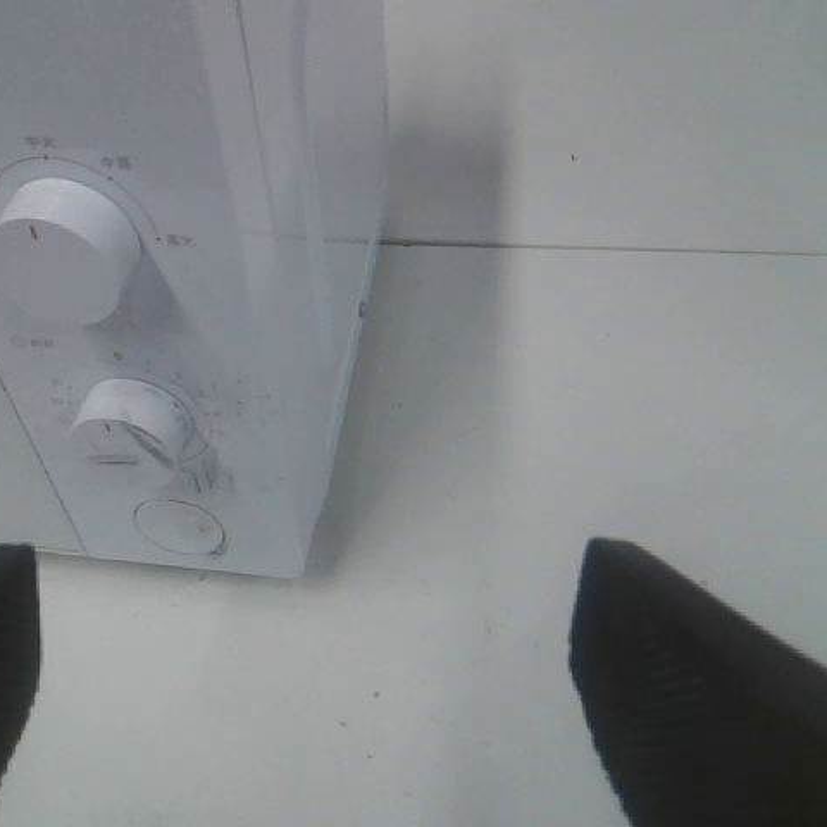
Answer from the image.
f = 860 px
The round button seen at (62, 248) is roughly 3.6 centimetres across.
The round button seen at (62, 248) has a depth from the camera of 21.8 centimetres.
